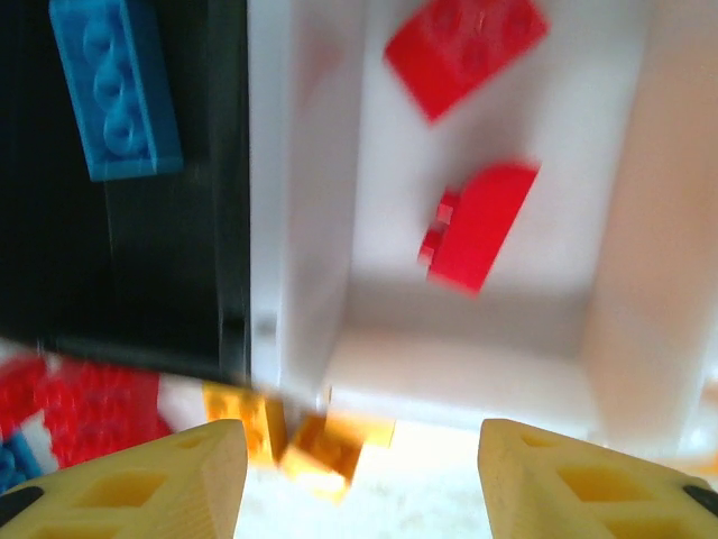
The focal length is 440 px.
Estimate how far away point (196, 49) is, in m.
0.18
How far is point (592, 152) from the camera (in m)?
0.16
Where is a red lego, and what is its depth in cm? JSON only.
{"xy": [475, 218], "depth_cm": 14.5}
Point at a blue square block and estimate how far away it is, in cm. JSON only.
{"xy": [108, 38], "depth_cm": 16.8}
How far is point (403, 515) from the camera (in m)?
0.23
